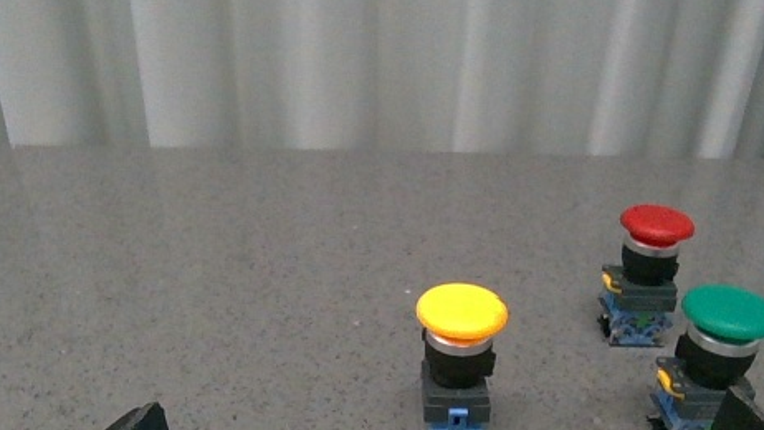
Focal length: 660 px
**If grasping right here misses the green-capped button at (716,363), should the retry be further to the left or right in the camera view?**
right

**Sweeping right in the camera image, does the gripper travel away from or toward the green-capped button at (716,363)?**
toward

